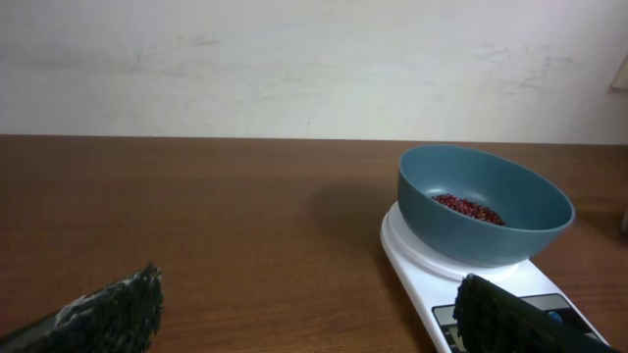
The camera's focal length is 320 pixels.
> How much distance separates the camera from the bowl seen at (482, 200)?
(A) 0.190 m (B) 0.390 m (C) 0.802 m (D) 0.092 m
(B) 0.390 m
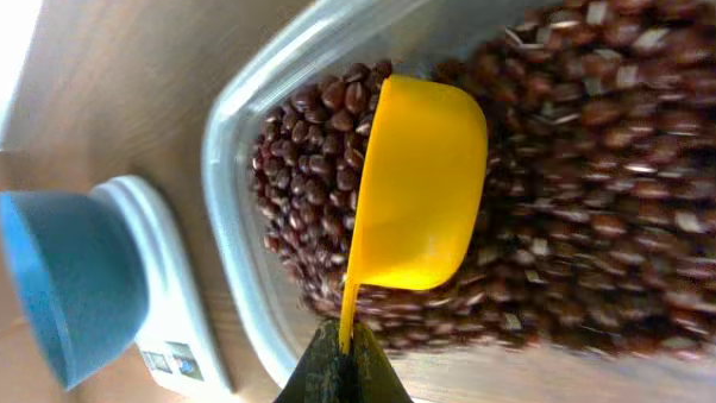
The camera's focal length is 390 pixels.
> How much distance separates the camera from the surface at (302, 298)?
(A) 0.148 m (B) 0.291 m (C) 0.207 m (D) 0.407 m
(A) 0.148 m
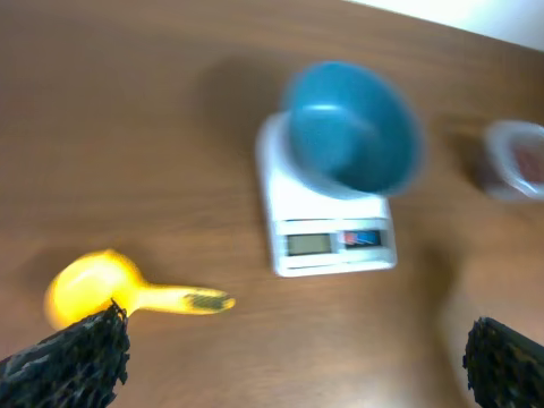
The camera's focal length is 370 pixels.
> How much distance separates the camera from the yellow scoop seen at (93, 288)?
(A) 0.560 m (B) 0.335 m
(B) 0.335 m
